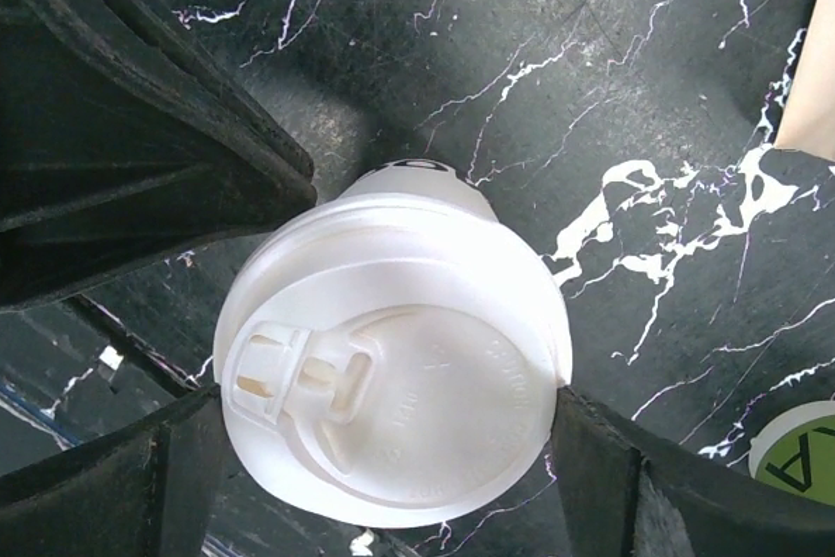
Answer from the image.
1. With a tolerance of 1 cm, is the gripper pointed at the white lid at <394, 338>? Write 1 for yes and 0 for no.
0
